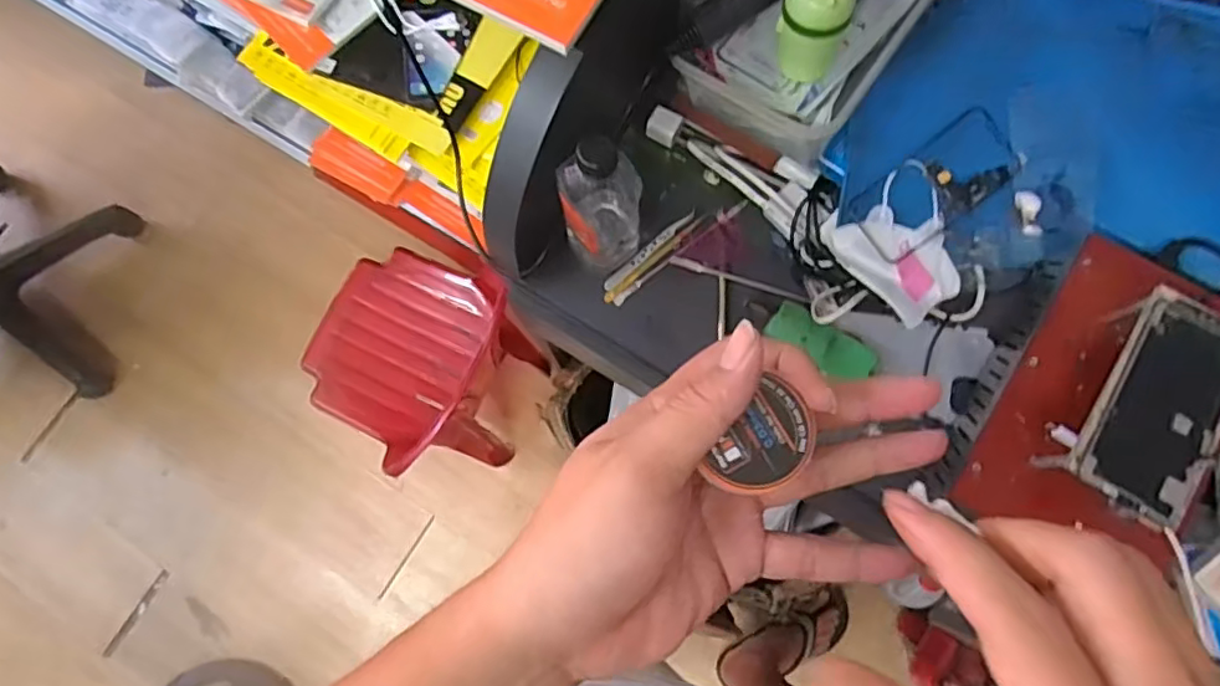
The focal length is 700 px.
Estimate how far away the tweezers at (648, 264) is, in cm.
67.3
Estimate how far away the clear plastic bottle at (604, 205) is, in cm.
58.0
